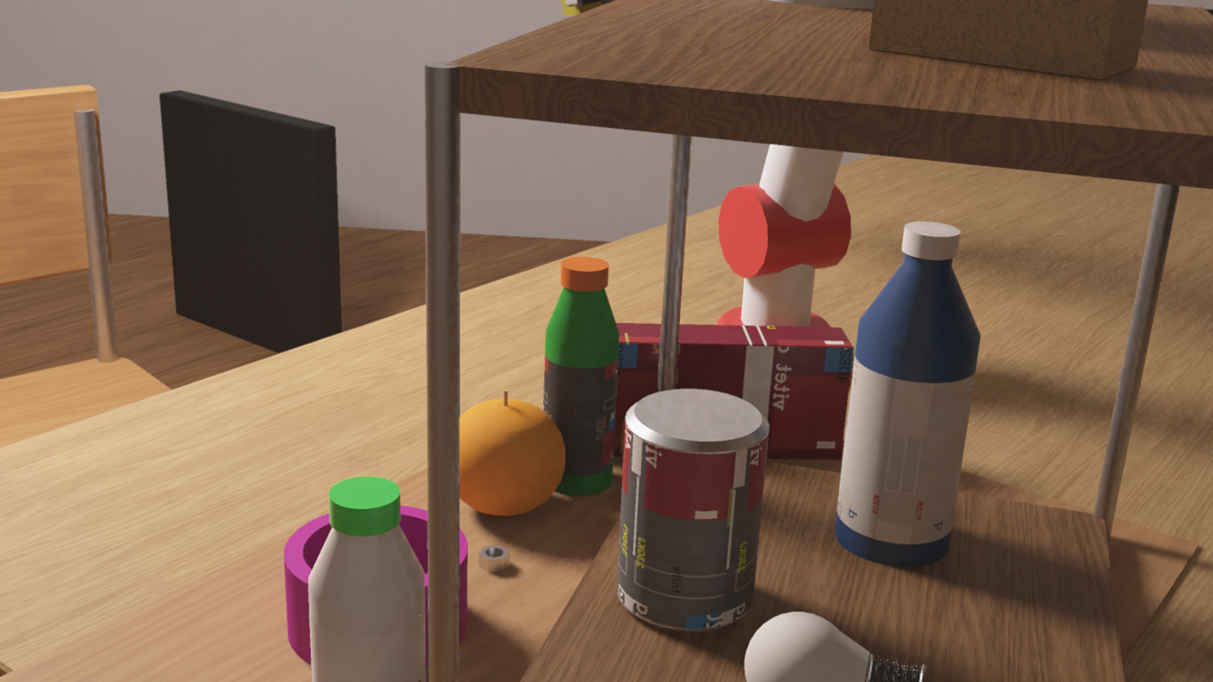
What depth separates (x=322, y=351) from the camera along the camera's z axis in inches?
43.00

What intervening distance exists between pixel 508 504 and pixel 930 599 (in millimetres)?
253

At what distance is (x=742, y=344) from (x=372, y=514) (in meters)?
0.40

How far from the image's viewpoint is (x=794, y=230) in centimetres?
103.4

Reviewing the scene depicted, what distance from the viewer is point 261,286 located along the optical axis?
124.52 inches

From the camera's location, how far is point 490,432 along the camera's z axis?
80.7 cm

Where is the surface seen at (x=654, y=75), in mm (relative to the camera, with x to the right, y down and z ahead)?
(16, -90, 452)

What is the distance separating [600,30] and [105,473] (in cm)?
50.9

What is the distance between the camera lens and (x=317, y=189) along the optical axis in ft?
9.68

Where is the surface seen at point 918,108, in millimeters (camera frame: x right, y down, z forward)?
(97, -72, 416)

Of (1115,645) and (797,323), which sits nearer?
(1115,645)

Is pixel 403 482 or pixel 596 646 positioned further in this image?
pixel 403 482

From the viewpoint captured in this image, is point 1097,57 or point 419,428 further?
point 419,428

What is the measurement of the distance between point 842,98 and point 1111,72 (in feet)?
0.41

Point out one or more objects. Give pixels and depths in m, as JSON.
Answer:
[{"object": "bottle", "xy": [366, 590], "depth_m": 0.562}]

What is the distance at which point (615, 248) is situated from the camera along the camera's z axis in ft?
4.58

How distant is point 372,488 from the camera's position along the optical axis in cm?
57.3

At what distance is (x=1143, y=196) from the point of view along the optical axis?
1706mm
